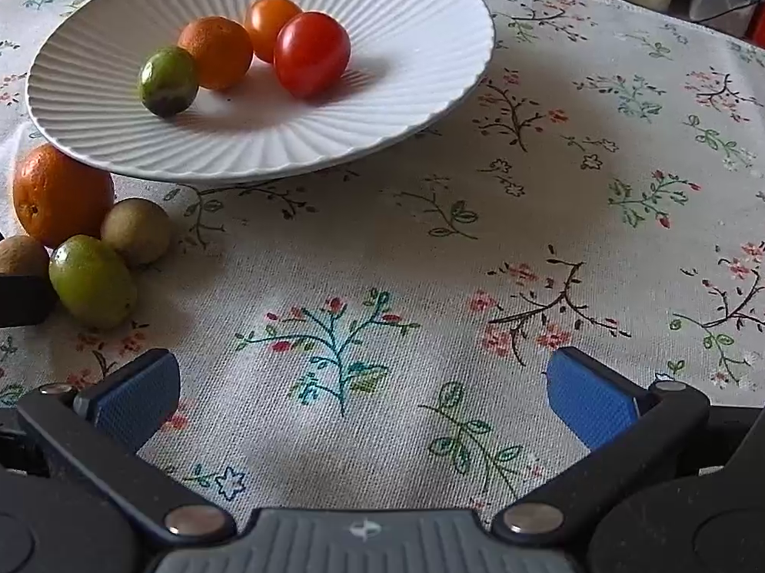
[request] Quick check: width of the red tomato at (314,45)? In cm, please. Round it. Spell it out.
[reply] Four centimetres
[request] What's the distance from my viewpoint to the smooth orange fruit at (61,198)? In cm, please. Round it. Spell it out.
[reply] Eighteen centimetres
